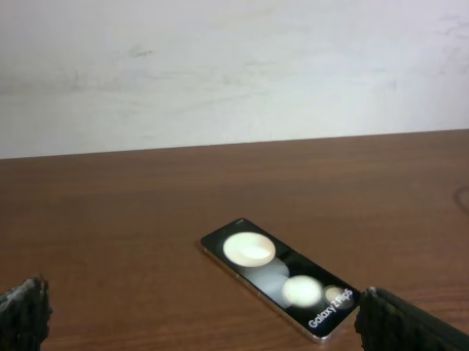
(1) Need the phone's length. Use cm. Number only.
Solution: 16.5
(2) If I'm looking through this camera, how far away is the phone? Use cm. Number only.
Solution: 30.7
